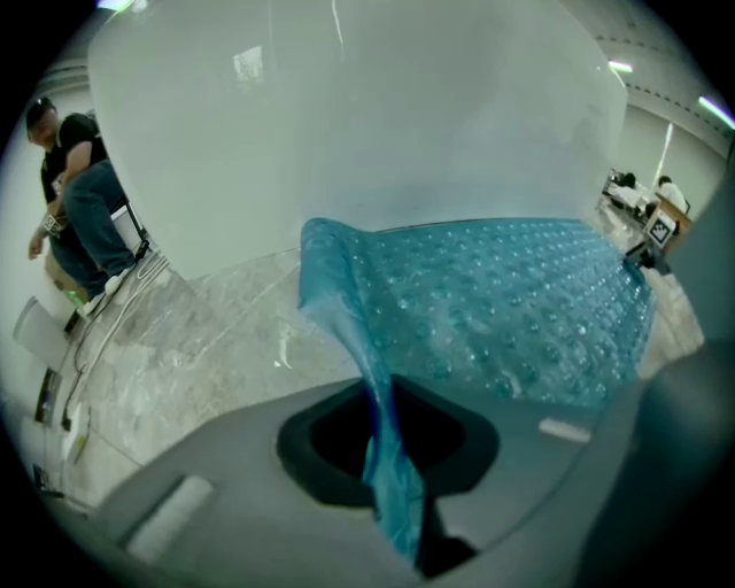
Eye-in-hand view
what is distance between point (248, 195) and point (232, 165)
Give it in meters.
about 0.053 m
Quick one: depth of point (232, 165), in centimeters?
about 17.8 cm
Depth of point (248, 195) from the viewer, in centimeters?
about 21.5 cm
